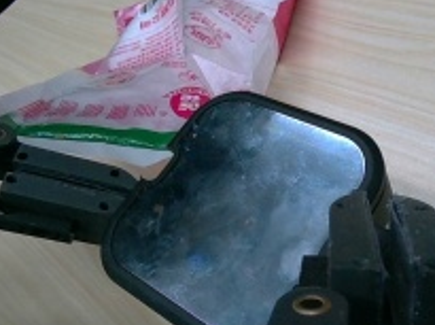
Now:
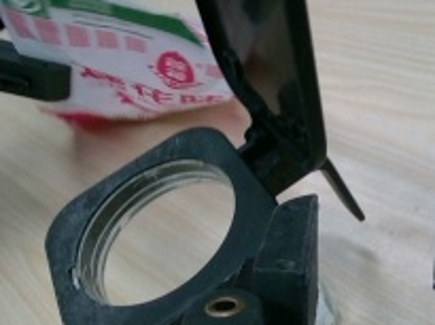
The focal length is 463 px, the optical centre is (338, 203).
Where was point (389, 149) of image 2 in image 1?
out of view
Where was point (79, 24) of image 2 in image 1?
moved
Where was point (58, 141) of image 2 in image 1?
hidden
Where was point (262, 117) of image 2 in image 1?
moved
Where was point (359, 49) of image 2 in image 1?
[430, 6]
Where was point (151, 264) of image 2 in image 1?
hidden
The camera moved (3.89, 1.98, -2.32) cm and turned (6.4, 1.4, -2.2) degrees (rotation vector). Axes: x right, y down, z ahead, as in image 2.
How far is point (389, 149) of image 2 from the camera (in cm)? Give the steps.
In image 1: out of view, so can't triangulate
Depth ≈ 25.7 cm
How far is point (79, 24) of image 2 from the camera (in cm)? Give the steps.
In image 1: it moved, so can't triangulate
Depth ≈ 23.6 cm
